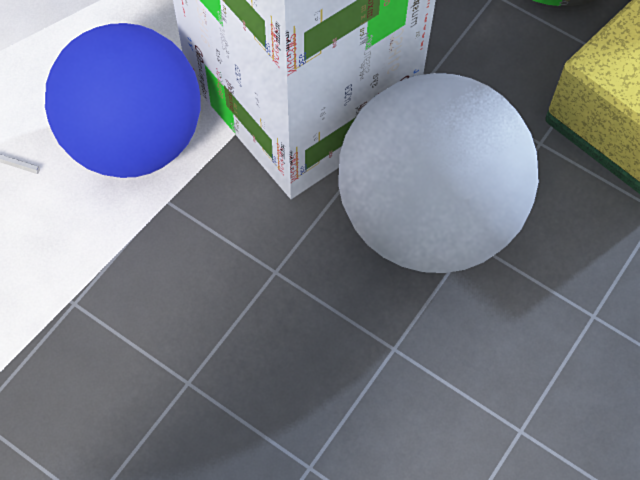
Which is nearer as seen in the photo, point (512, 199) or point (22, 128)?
point (512, 199)

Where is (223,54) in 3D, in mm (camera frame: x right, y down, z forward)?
(-34, -65, 382)

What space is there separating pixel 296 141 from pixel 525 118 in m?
0.106

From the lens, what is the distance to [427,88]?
0.360m

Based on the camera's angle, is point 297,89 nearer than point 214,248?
Yes

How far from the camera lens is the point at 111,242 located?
16.03 inches

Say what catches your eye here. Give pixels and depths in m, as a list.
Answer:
- ball (438, 173): 0.347 m

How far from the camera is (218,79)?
404 mm

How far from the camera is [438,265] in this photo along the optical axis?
1.208 feet

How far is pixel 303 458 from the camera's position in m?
0.372

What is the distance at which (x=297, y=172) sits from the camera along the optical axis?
400 mm

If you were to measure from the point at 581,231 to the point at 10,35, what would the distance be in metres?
0.241

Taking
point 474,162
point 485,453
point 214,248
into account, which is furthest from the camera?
point 214,248

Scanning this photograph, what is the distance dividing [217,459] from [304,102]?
12.5 cm

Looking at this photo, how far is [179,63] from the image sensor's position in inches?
15.29

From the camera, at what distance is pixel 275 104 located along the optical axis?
1.200ft

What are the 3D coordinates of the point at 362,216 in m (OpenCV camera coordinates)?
(0.014, -0.008, 0.366)

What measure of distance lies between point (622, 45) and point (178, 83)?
0.538 feet
